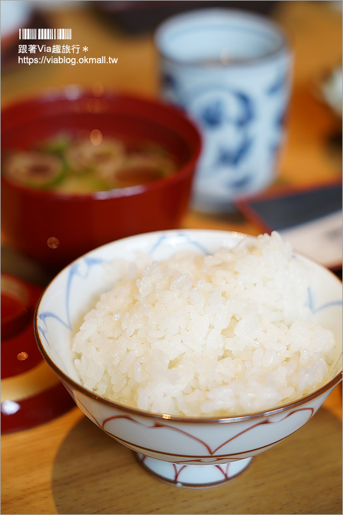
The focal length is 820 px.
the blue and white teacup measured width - 6.6 cm
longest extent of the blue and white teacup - 9.9 cm
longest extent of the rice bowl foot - 3.8 cm
